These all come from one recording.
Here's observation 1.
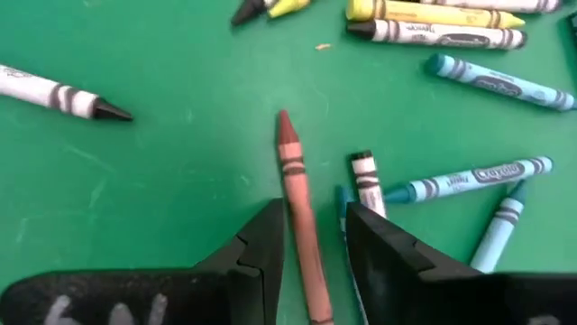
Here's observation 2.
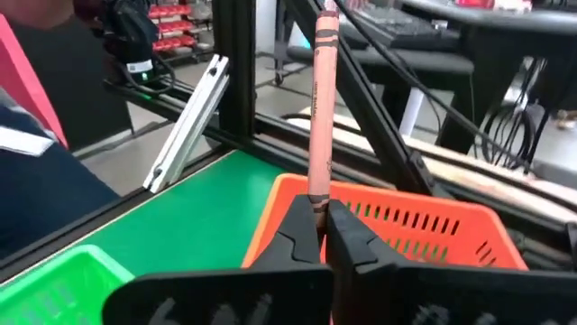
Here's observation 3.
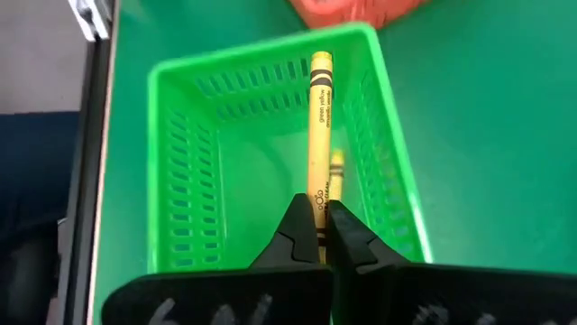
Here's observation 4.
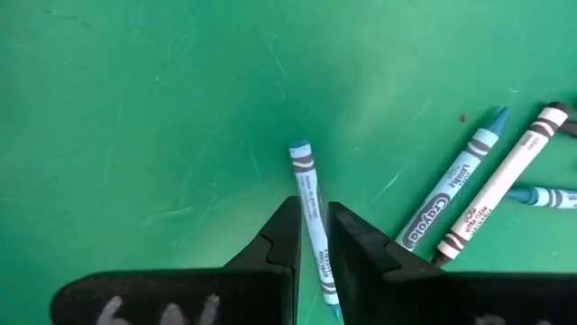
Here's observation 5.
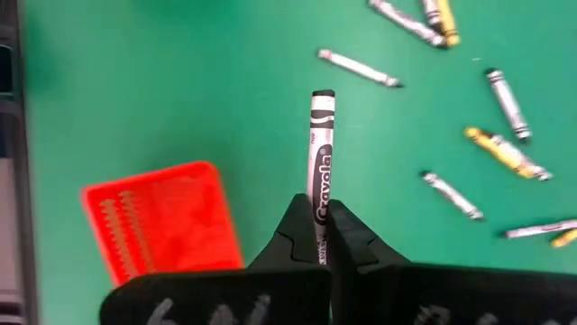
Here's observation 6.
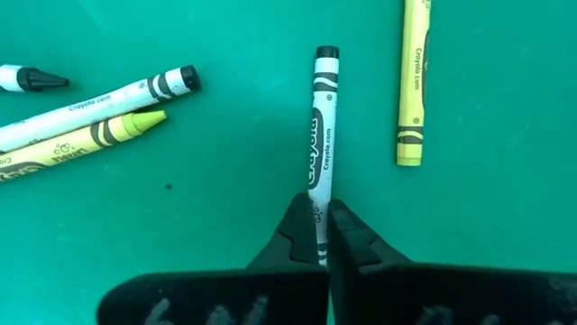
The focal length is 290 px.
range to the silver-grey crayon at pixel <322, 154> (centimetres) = 10
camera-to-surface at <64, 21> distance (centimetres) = 9
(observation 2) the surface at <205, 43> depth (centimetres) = 325
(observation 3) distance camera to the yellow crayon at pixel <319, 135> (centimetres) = 11
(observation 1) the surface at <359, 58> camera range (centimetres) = 12
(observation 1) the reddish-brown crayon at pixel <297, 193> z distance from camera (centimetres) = 11
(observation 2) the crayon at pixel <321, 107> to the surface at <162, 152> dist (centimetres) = 23
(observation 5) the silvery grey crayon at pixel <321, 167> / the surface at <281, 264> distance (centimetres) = 4
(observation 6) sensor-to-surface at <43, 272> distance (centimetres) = 10
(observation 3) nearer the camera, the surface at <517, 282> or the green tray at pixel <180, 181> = surface at <517, 282>
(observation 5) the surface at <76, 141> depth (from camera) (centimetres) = 28
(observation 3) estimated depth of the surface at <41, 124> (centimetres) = 38
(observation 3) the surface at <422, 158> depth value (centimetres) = 17
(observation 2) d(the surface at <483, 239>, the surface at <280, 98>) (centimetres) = 245
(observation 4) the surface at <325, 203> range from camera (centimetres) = 12
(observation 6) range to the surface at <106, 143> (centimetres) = 9
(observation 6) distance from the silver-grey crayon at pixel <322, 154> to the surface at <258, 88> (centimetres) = 3
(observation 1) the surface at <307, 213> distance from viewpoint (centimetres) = 11
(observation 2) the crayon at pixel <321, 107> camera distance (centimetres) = 10
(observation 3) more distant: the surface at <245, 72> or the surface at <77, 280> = surface at <77, 280>
